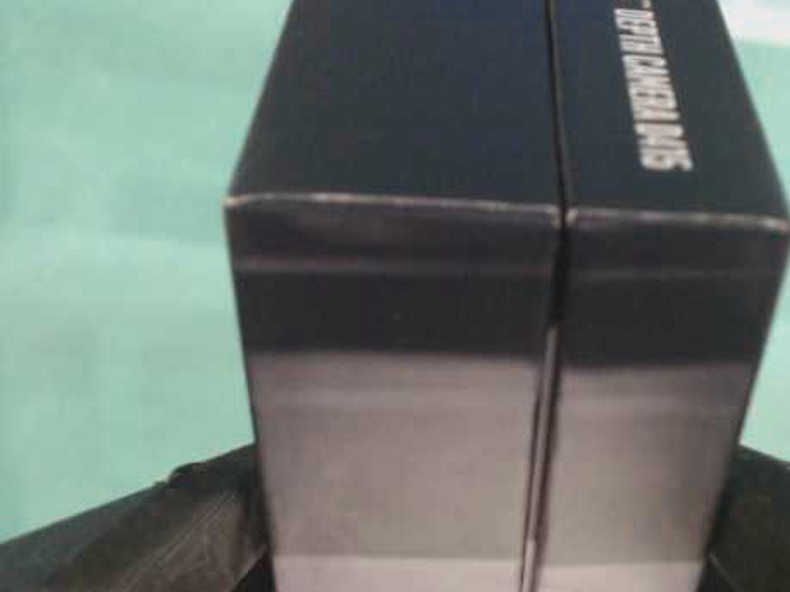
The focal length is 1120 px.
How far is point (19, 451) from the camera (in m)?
0.464
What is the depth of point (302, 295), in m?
0.102
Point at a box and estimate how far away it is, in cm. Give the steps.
Pixel: (506, 408)
Endpoints: (250, 390), (751, 390)
Span in the image = 751 - 250 = 501 px
True span ≈ 5.0 cm
Distance from the camera = focal length * true span / span in the image = 1120 * 5.0 / 501 = 11.2 cm
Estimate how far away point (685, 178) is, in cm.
10.1
